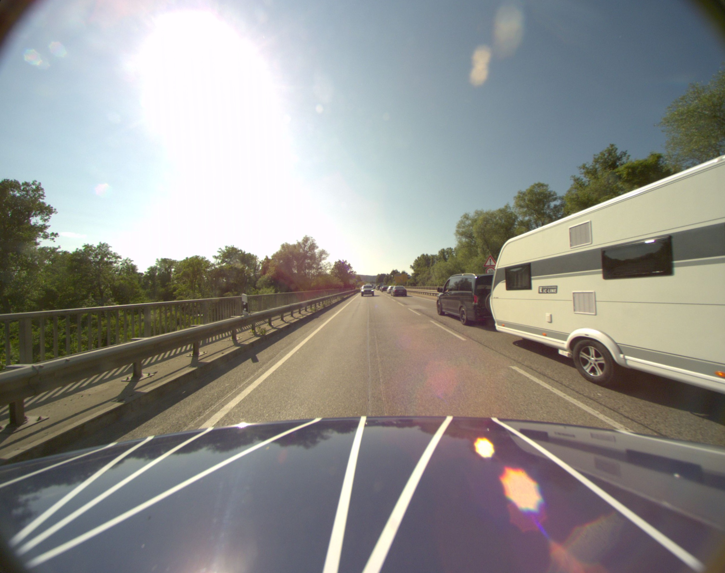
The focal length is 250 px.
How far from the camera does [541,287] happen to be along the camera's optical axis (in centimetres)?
481

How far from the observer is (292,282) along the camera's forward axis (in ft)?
176

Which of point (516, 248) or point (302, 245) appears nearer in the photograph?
point (516, 248)

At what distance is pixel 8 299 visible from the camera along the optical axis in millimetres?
48872

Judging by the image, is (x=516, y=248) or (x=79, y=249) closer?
(x=516, y=248)

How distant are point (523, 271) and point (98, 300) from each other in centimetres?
9728

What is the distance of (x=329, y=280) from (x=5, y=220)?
2313 inches

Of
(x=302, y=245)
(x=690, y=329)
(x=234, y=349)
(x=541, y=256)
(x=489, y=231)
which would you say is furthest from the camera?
(x=302, y=245)

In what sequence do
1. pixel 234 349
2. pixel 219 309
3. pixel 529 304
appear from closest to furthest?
1. pixel 529 304
2. pixel 234 349
3. pixel 219 309

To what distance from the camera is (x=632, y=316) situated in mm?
3064

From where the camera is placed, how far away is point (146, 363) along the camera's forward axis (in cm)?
376

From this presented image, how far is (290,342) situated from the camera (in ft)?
25.2

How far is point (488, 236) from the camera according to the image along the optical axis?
35.1 meters

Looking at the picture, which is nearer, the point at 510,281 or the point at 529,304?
the point at 529,304

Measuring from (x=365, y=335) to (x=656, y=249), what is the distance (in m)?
6.86

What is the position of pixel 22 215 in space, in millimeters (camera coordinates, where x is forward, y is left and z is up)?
(46183, 61932, 13453)

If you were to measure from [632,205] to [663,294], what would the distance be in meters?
1.09

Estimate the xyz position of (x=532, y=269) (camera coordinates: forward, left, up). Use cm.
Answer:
(484, -321, 37)

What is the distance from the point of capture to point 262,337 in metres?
7.48

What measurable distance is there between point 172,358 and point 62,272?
98.4m

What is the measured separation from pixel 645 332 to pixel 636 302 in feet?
1.17

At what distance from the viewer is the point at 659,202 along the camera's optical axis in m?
2.72

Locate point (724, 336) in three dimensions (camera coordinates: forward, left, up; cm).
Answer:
(228, -323, -42)
